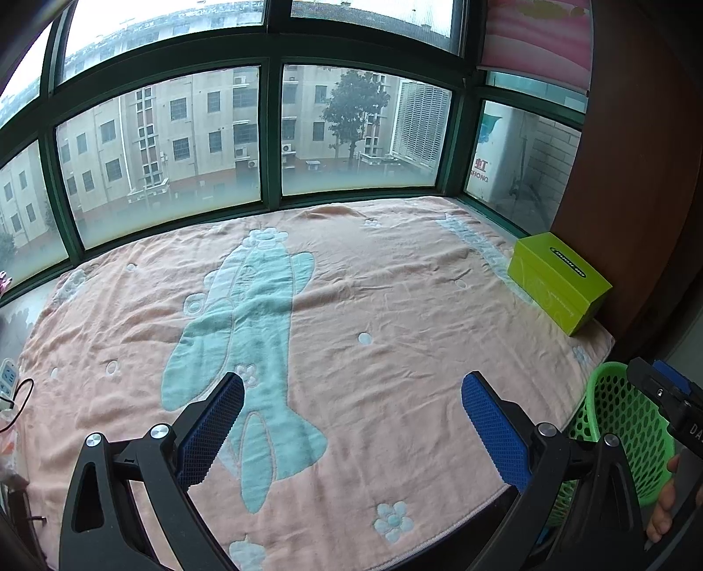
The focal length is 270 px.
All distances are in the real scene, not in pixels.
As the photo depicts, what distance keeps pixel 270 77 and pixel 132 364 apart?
25.17 inches

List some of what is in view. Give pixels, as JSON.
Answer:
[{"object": "black cable", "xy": [29, 394]}]

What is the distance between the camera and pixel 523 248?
18.13 inches

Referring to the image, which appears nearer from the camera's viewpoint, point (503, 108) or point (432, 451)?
point (432, 451)

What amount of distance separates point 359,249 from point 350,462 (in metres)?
0.404

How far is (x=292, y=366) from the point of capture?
32.4cm

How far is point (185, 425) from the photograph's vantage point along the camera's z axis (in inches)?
2.68

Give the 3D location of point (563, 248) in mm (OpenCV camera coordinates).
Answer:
(460, -109, 447)

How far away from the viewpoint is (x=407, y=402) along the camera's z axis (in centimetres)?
29.6

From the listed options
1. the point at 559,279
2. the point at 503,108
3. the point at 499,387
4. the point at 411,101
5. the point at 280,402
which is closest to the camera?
the point at 280,402

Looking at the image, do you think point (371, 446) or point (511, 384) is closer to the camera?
point (371, 446)

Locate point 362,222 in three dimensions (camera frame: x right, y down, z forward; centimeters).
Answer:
(2.8, -18.7, 64.1)

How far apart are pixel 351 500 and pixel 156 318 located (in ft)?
1.263

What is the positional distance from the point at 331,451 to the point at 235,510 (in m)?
0.121

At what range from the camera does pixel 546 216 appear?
1015 millimetres

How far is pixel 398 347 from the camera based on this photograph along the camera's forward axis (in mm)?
360

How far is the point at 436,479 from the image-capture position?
0.735 ft

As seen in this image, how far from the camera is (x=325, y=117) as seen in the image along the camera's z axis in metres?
0.594
